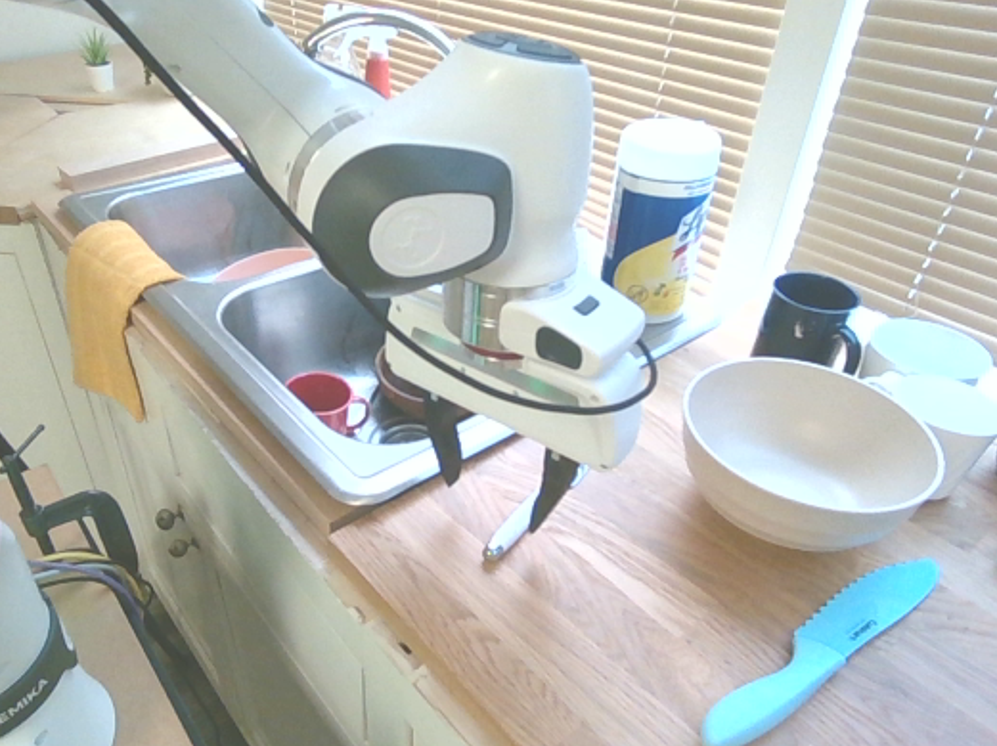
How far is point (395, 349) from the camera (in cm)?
57.8
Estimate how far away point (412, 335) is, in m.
0.560
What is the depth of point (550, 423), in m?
0.504
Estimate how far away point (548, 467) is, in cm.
53.5
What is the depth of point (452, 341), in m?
0.536
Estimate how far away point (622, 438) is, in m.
0.477
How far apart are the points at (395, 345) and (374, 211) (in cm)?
21.0
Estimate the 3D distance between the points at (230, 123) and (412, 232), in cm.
15.0
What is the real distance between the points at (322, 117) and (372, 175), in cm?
7.3
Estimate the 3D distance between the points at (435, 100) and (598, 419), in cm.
21.5
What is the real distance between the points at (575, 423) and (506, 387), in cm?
5.4
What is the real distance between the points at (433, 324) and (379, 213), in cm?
17.2
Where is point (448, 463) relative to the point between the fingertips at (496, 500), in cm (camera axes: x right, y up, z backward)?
-3.8, 2.9, -0.2
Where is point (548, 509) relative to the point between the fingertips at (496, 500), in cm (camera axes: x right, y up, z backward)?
3.2, 0.1, 5.3
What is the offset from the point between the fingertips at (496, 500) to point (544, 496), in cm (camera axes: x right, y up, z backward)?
2.8, 1.2, 5.7
